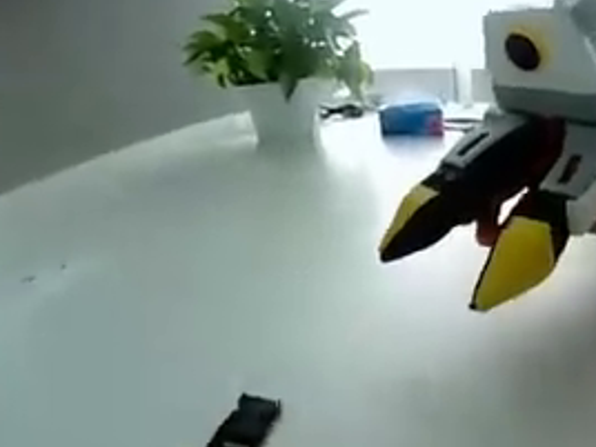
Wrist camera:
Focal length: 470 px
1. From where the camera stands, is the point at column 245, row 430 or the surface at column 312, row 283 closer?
the point at column 245, row 430
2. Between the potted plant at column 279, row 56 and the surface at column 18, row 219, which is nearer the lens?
the surface at column 18, row 219
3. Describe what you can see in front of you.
I see a pale, shiny surface with a leafy plant in a white pot near its far edge and a small blue and red object beside it. My gripper, with black and yellow fingertips, comes in from the right. A small black object lies in the foreground, and bright light comes from behind.
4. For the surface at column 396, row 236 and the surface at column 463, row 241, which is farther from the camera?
the surface at column 463, row 241
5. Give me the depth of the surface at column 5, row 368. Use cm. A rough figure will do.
26 centimeters
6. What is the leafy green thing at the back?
It is a plant growing in a white pot.
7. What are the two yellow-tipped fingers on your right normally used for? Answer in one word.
Gripping
